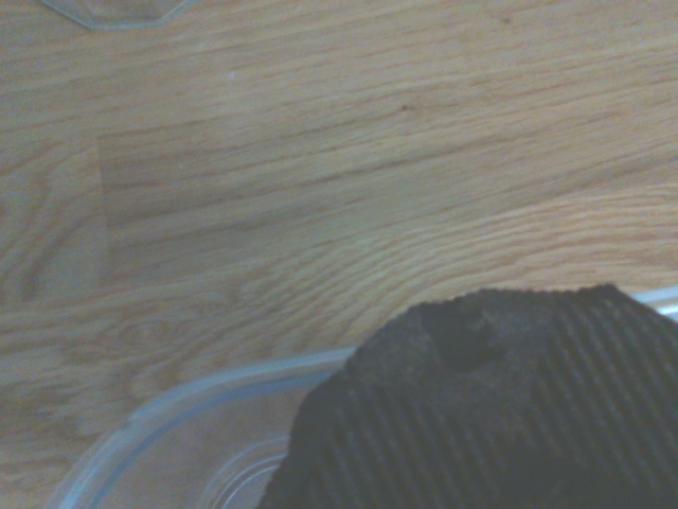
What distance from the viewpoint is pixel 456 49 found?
190 mm

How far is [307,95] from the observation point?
0.186 meters

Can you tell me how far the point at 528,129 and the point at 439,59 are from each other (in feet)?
0.108

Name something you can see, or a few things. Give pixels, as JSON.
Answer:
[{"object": "dark crinkled lid", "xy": [499, 402]}]

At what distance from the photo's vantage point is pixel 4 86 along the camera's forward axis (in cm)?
18.8

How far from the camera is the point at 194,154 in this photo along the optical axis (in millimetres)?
183

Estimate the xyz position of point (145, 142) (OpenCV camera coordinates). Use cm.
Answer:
(-5.6, -3.0, 18.4)

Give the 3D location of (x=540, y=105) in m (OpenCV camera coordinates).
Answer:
(0.057, -0.041, 0.185)

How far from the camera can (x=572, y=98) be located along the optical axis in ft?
0.610

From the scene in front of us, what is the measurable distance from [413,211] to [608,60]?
7.5cm

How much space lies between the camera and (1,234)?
0.176 m

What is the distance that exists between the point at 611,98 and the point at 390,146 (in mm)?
65

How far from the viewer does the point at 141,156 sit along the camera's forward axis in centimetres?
18.3

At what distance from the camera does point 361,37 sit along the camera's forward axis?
19.1cm
